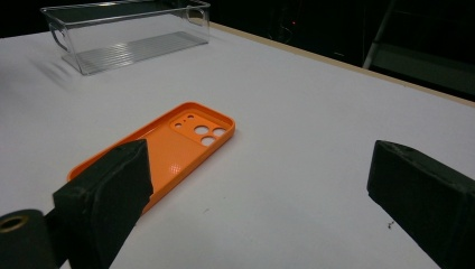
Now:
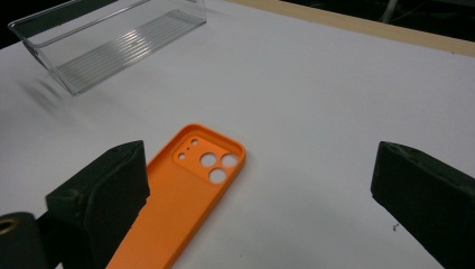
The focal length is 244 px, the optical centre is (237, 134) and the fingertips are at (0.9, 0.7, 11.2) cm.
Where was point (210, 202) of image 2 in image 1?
[200, 154]
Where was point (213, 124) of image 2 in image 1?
[208, 108]
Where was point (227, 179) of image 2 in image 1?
[216, 143]
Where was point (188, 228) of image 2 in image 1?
[178, 173]
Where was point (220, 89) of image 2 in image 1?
[216, 85]
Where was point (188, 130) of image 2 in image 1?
[186, 107]
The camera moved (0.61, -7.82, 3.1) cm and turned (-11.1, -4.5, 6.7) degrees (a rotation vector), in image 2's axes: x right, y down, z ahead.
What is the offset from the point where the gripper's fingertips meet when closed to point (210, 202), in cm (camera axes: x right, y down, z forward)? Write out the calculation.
Match in image 1: (200, 154)
Lens distortion: small
Without the rotation = (200, 154) rotated by (11.1, 4.5, -6.7) degrees = (219, 110)
Parallax in y = 110 - 202 = -92 px
Pixels from centre = 110 - 134 = -24 px
Depth = (focal length * move down - pixels from centre * move ahead) / parallax = (244 * (-7.82) - (-24) * 3.1) / (-92) = (-1908.08 - (-74.4)) / (-92) = -1833.68 / (-92) = 19.9 cm
Right of the camera = (x - centre x) * depth / focal length = (210 - 237) * 19.9 / 244 = -2.2 cm
Down from the camera = (y - centre y) * depth / focal length = (202 - 134) * 19.9 / 244 = 5.5 cm
Offset = (right, down, depth) - fingertips = (-2.2, 5.5, 19.9) - (0.9, 0.7, 11.2) = (-3.1, 4.8, 8.7) cm
Between the fingers? no
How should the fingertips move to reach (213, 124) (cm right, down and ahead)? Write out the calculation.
Match in image 1: (208, 108)
Lens distortion: small
Without the rotation = (208, 108) rotated by (11.1, 4.5, -6.7) degrees = (221, 62)
Parallax in y = 62 - 124 = -62 px
Pixels from centre = 62 - 134 = -72 px
Depth = (focal length * move down - pixels from centre * move ahead) / parallax = (244 * (-7.82) - (-72) * 3.1) / (-62) = (-1908.08 - (-223.2)) / (-62) = -1684.88 / (-62) = 27.2 cm
Right of the camera = (x - centre x) * depth / focal length = (213 - 237) * 27.2 / 244 = -2.7 cm
Down from the camera = (y - centre y) * depth / focal length = (124 - 134) * 27.2 / 244 = -1.1 cm
Offset = (right, down, depth) - fingertips = (-2.7, -1.1, 27.2) - (0.9, 0.7, 11.2) = (-3.6, -1.8, 16.0) cm
Between the fingers? no
